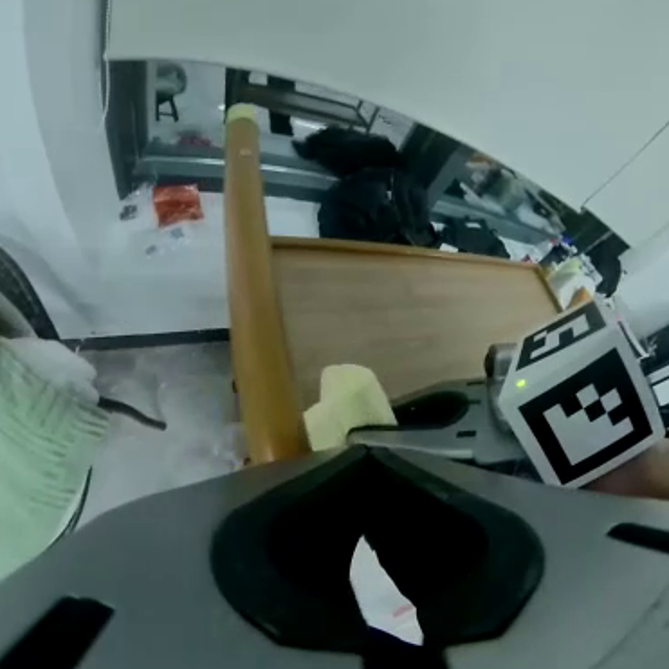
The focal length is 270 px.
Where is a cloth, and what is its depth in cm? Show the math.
Pixel: (352, 399)
Edge pixels: (326, 366), (352, 429)
Apparent span = sqrt((352 - 326)^2 + (429 - 366)^2) = 68 px
Physical span ≈ 5.3 cm
Depth = focal length * physical span / apparent span = 270 * 5.3 / 68 = 21.0 cm
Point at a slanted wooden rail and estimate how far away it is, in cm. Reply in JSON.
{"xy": [253, 293], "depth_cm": 13.1}
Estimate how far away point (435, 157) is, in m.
0.794
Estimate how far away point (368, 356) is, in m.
0.306
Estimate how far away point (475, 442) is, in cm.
14.0
